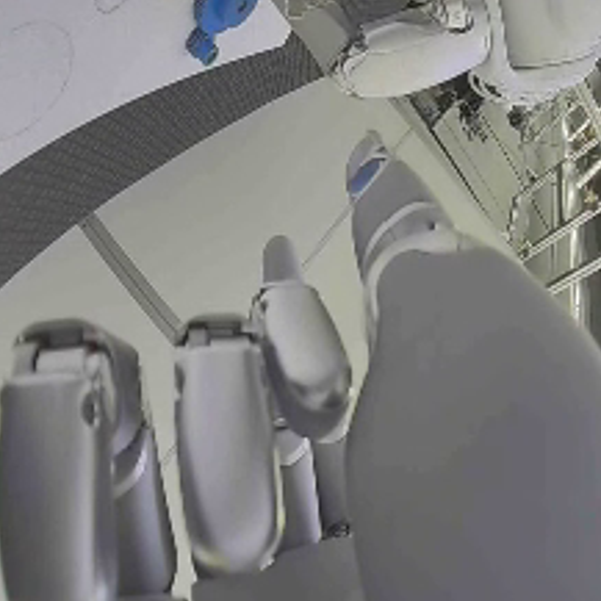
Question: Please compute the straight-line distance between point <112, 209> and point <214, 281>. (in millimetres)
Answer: 358mm

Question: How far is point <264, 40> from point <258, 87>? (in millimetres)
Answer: 107mm

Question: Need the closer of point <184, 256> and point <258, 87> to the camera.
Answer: point <258, 87>

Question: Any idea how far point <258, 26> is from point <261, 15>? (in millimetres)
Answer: 16mm

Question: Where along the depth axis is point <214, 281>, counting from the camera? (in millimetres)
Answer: 1178mm

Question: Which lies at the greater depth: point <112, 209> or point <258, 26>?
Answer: point <112, 209>

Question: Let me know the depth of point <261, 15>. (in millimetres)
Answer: 325mm

